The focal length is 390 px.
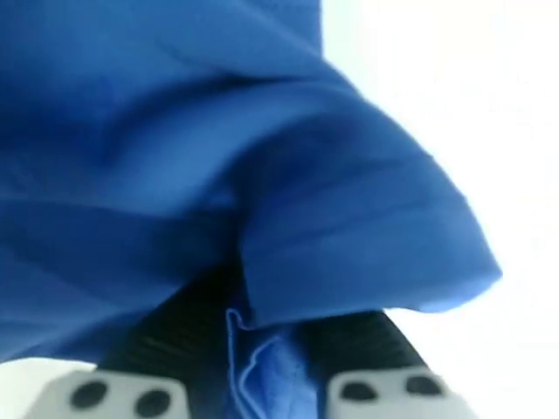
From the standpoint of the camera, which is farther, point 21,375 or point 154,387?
point 21,375

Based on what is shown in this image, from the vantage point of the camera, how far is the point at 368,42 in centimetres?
9.0

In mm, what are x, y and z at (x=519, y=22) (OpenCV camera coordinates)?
(50, -41, 85)

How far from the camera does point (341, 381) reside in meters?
0.08

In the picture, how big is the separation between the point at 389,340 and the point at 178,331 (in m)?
0.05

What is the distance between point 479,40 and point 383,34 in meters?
0.02

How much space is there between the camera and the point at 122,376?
0.250 feet

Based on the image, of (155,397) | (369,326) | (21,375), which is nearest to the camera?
(155,397)

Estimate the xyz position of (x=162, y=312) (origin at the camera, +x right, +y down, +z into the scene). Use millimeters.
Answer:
(-31, 26, 99)

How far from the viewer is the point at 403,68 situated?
3.63 inches

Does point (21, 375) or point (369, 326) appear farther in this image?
point (21, 375)

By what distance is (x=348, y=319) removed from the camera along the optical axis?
3.86 inches

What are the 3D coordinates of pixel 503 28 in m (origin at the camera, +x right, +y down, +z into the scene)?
(0.047, -0.039, 0.086)

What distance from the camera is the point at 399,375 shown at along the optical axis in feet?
0.26

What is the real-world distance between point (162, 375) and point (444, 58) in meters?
0.09

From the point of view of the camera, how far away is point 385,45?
3.54 inches

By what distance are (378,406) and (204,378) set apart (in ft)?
0.12

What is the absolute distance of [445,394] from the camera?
7.4 centimetres

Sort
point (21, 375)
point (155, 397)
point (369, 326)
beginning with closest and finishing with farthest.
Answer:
1. point (155, 397)
2. point (369, 326)
3. point (21, 375)

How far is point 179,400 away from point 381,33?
86mm

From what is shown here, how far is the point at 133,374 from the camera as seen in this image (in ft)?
0.26

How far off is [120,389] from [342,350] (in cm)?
4.6
